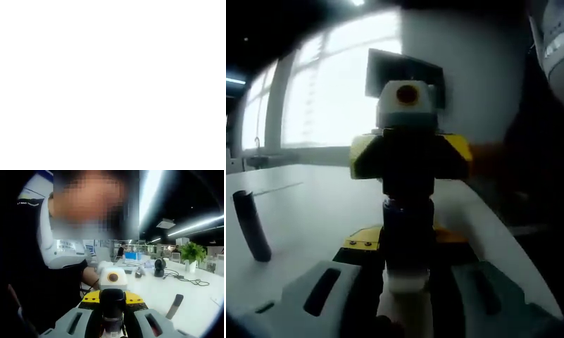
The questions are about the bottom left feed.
the depth at the spot at column 146, row 268? Roughly 30.6in from the viewpoint.
Tell me the distance from the viewpoint to the spot at column 91, row 306. Around 2.5in.
Do you think the spot at column 156, row 224 or the spot at column 154, row 294 is closer to the camera? It's the spot at column 154, row 294.
